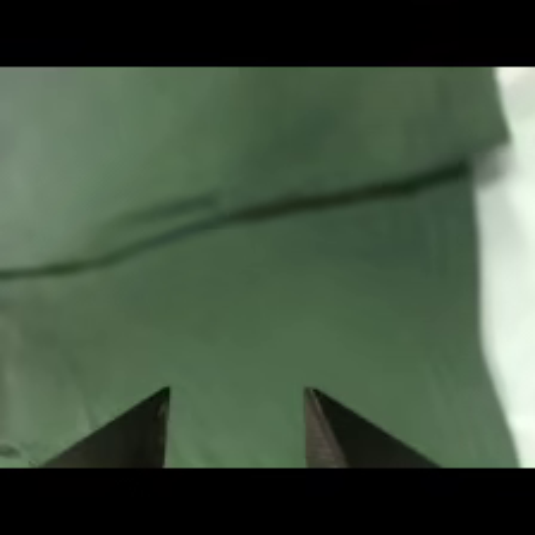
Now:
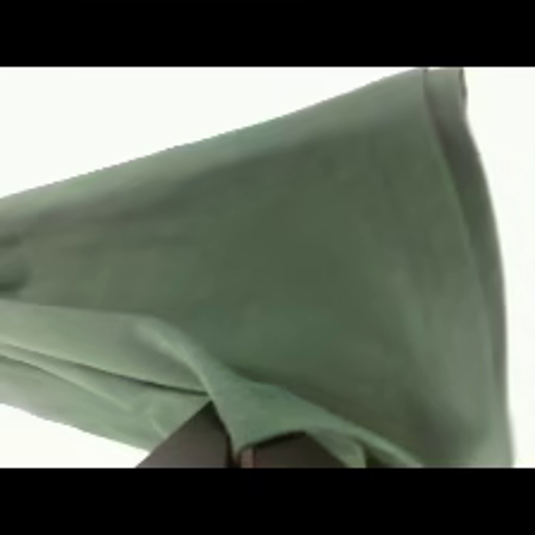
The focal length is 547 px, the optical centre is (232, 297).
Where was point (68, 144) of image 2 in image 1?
out of view
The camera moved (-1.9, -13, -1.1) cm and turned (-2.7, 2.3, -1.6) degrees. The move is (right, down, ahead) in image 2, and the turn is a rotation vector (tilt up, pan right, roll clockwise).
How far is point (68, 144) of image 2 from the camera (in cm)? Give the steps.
In image 1: out of view, so can't triangulate
Depth by eye ≈ 31.9 cm
